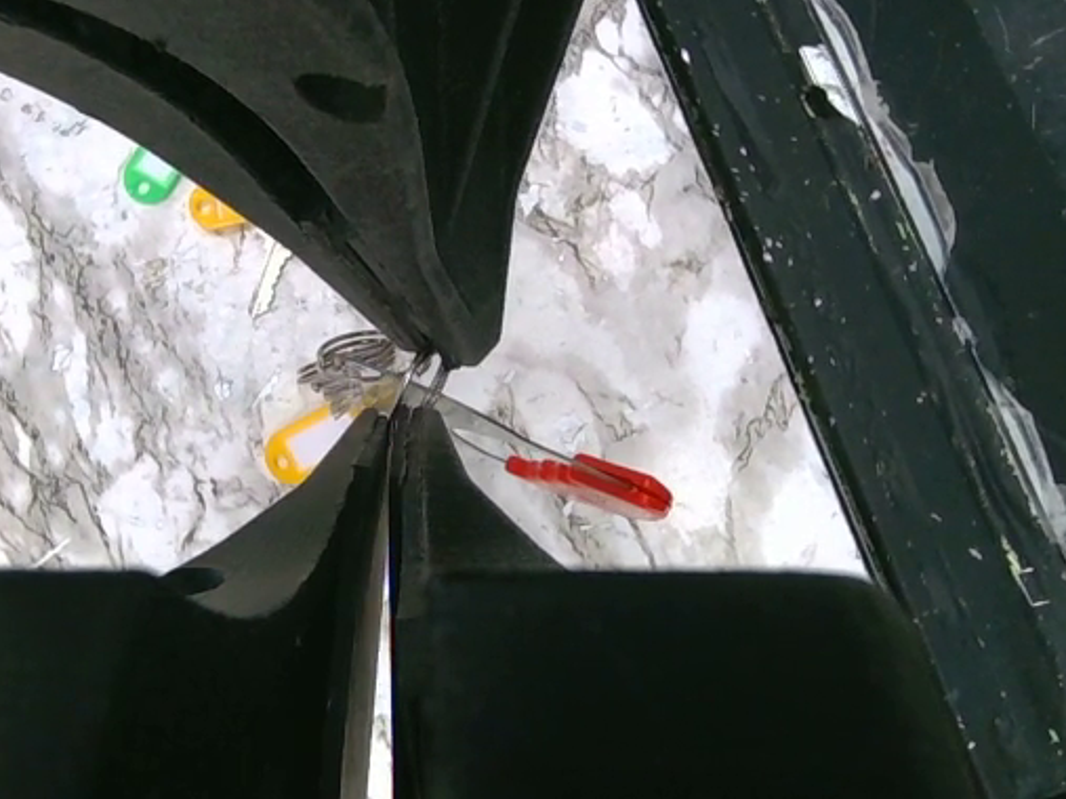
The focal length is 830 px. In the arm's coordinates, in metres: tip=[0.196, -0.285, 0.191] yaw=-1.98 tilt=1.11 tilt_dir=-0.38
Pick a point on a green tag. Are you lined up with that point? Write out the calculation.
Green tag: at (150, 179)
Where the gripper would land if it went straight down: (446, 480)
Gap right in the image: about -0.121 m
Gap up in the image: about 0.124 m
Image right, in the arm's axes = (cos(yaw), sin(yaw)) = (cos(-1.98), sin(-1.98)) = (-0.398, -0.917)
Image up, in the arm's axes = (-sin(yaw), cos(yaw)) = (0.917, -0.398)
Move = gap right * image right + gap up * image up = -0.121 * (-0.398, -0.917) + 0.124 * (0.917, -0.398) = (0.162, 0.062) m
Target = tip + move = (0.196, -0.285) + (0.162, 0.062) = (0.358, -0.223) m
Distance to move = sqrt(0.162^2 + 0.062^2) = 0.173 m
Lined up (within 0.02 m)? 0.173 >= 0.02, so no
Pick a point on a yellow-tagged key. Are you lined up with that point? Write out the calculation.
Yellow-tagged key: at (211, 221)
Where the gripper would land if it went straight down: (446, 480)
Gap right in the image: about -0.095 m
Gap up in the image: about 0.105 m
Image right, in the arm's axes = (cos(yaw), sin(yaw)) = (cos(-1.98), sin(-1.98)) = (-0.398, -0.917)
Image up, in the arm's axes = (-sin(yaw), cos(yaw)) = (0.917, -0.398)
Move = gap right * image right + gap up * image up = -0.095 * (-0.398, -0.917) + 0.105 * (0.917, -0.398) = (0.134, 0.045) m
Target = tip + move = (0.196, -0.285) + (0.134, 0.045) = (0.330, -0.240) m
Distance to move = sqrt(0.134^2 + 0.045^2) = 0.141 m
Lined up (within 0.02 m)? 0.141 >= 0.02, so no
